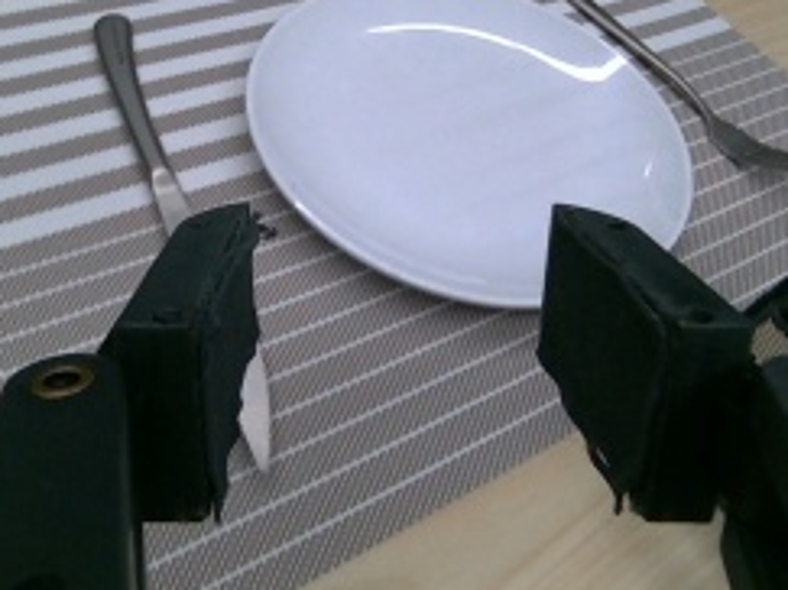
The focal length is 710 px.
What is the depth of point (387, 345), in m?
0.258
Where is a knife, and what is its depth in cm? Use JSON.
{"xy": [111, 24], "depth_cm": 33.1}
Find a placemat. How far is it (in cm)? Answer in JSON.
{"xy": [416, 410], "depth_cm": 24.4}
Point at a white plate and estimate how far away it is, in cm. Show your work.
Location: (452, 111)
Opposite edges: (263, 39), (669, 242)
Span in the image = √((669 − 263)² + (242 − 39)²) = 454 px
Actual span ≈ 19.7 cm
Depth = focal length × actual span / span in the image = 710 × 19.7 / 454 = 30.8 cm
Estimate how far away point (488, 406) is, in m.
0.249
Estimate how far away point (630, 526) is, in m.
0.230
